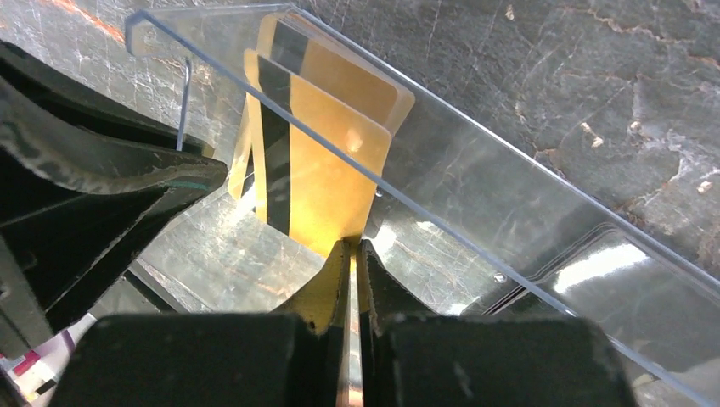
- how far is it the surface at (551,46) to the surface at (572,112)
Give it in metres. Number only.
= 0.021
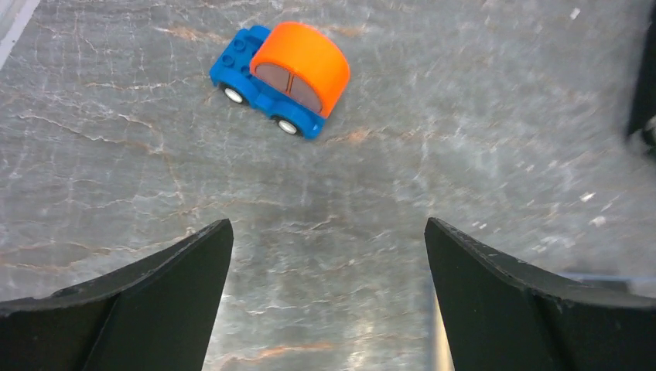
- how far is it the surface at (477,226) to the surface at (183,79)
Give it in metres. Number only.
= 0.273
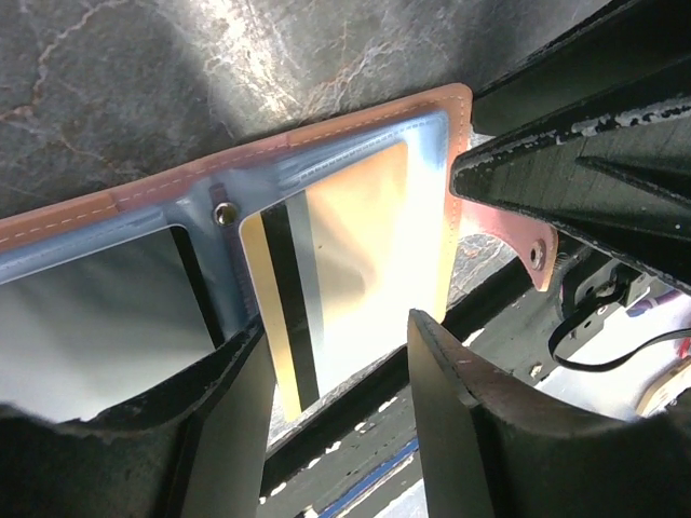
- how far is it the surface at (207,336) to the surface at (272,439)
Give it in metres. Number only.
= 0.087
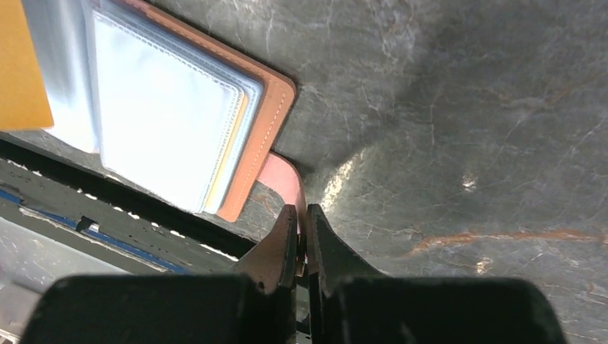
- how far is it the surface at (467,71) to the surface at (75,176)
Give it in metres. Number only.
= 0.253
